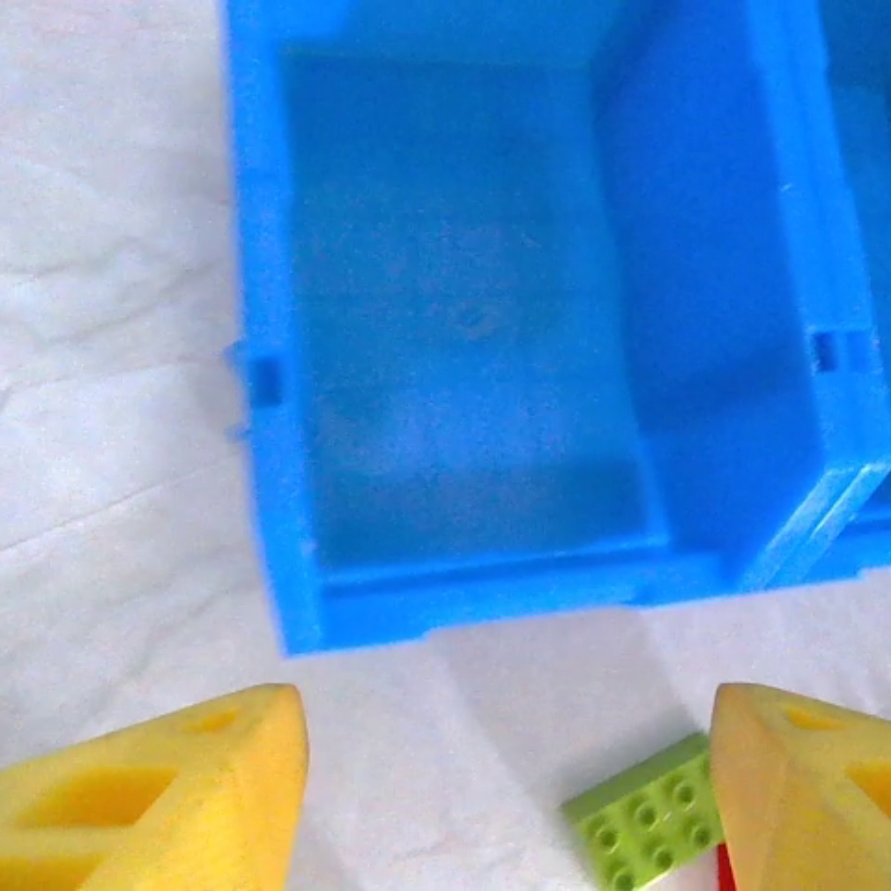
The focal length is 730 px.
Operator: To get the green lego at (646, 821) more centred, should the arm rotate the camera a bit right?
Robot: Yes
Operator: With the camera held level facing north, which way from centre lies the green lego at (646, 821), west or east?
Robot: East
